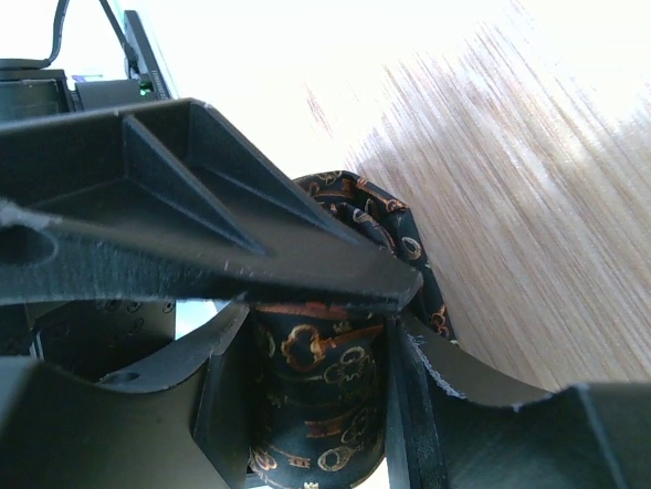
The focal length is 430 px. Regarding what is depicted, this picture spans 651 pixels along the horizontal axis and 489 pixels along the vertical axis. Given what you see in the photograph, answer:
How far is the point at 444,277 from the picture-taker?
0.135 metres

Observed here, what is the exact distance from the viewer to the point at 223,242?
8.9 cm

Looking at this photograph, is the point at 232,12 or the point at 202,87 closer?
the point at 232,12

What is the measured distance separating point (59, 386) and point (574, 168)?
0.099 metres

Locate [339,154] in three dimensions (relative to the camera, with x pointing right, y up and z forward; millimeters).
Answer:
(6, 35, 169)

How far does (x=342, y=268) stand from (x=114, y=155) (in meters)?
0.059

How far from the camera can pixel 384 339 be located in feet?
0.342

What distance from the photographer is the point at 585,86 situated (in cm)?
8.6

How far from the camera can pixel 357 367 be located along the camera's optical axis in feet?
0.266

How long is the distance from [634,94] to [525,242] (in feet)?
0.129

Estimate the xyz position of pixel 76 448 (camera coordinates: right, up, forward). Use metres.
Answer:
(-0.017, -0.014, 0.030)

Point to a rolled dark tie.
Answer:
[316, 426]

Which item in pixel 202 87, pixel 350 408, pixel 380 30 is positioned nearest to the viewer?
pixel 350 408

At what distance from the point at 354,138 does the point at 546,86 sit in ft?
0.248

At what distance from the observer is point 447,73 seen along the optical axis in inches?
4.54

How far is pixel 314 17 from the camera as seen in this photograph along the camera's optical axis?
0.162 m

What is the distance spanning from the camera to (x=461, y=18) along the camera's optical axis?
10.7 centimetres
